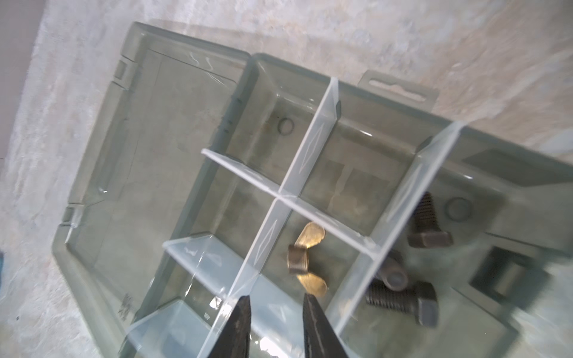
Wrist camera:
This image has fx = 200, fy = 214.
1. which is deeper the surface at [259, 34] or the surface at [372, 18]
the surface at [259, 34]
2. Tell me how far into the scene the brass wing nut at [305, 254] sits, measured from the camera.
155 millimetres
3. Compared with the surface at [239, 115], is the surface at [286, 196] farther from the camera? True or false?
false
